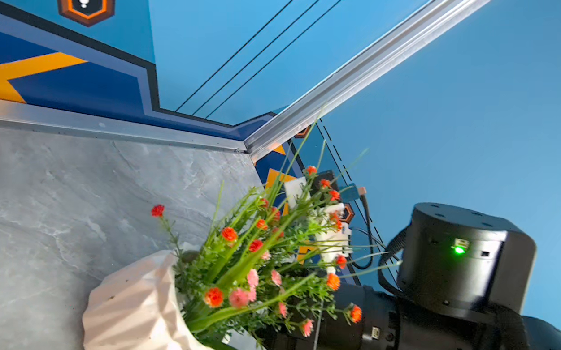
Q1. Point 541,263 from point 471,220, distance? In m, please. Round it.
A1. 0.45 m.

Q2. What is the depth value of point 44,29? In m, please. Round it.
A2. 0.25 m.

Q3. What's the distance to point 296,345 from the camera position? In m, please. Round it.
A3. 0.20 m.

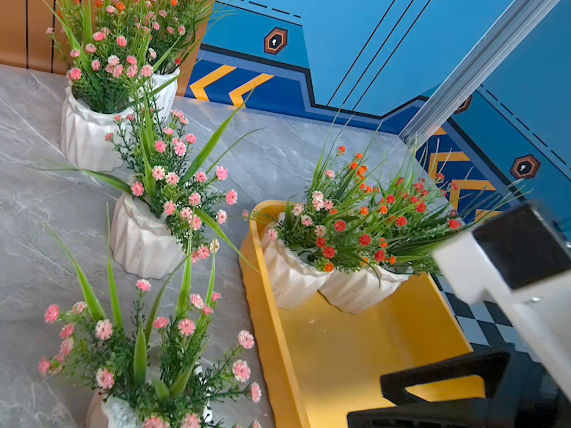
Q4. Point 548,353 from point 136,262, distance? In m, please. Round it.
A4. 0.32 m.

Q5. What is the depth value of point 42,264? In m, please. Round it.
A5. 0.33 m.

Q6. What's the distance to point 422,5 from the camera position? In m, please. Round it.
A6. 0.79 m.

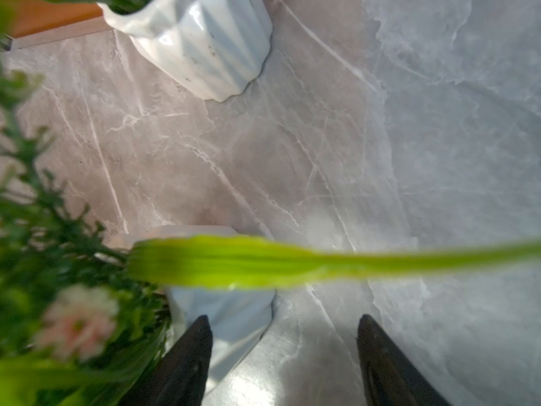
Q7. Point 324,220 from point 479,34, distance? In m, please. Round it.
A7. 0.14 m.

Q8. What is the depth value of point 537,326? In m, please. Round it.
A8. 0.11 m.

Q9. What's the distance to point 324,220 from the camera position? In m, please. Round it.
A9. 0.16 m.

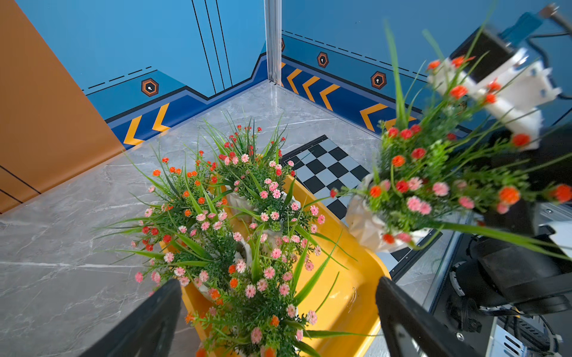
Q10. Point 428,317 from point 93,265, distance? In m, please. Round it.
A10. 0.51 m.

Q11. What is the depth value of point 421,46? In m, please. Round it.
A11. 0.47 m.

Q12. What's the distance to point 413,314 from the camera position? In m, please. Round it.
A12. 0.07 m.

